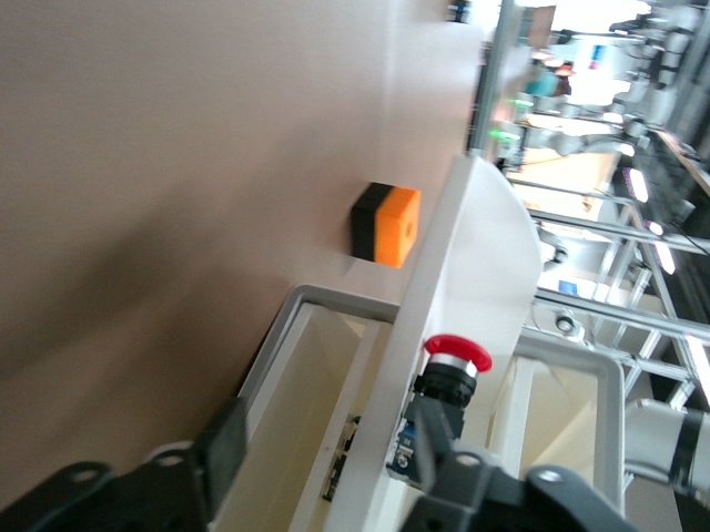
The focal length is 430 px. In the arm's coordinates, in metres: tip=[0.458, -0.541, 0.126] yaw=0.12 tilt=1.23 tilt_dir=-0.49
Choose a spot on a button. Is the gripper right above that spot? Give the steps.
Button: pixel (449, 378)
Going straight down, the gripper lands at: (82, 336)
Gap right in the image ≈ 0.058 m
Gap up in the image ≈ -0.019 m
Image right, in the arm's axes = (cos(yaw), sin(yaw)) = (cos(0.12), sin(0.12)) = (0.993, 0.120)
Image up, in the arm's axes = (-sin(yaw), cos(yaw)) = (-0.120, 0.993)
Move = gap right * image right + gap up * image up = 0.058 * (0.993, 0.120) + (-0.019) * (-0.120, 0.993) = (0.060, -0.012) m
Target = tip + move = (0.458, -0.541) + (0.060, -0.012) = (0.518, -0.553) m
Distance to move = sqrt(0.060^2 + (-0.012)^2) = 0.061 m
Lined up (within 0.02 m)? 0.061 >= 0.02, so no
